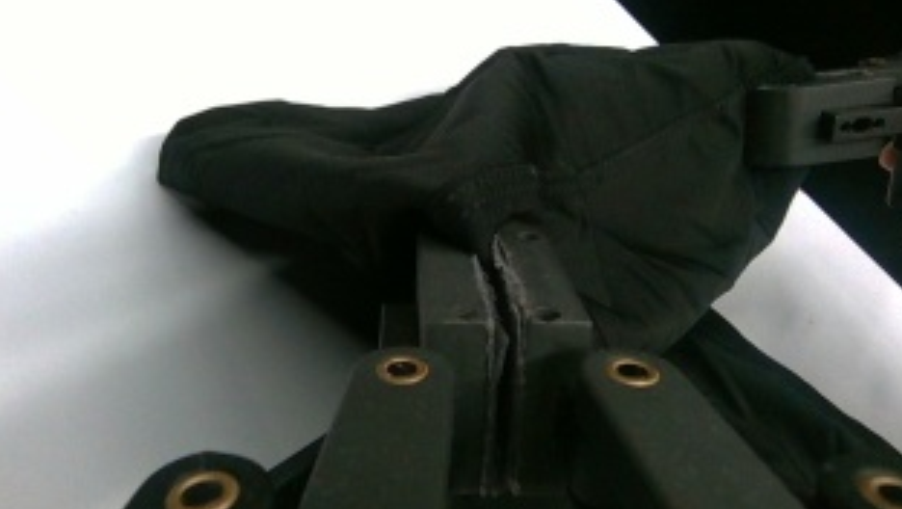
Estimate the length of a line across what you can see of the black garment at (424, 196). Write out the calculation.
Physical size ≈ 18.8 cm
Opposite edges: (200, 196), (790, 196)
Size in pixels = 790 − 200 = 590 px
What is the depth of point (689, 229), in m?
0.181
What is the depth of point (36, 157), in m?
0.168
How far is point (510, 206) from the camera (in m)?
0.123
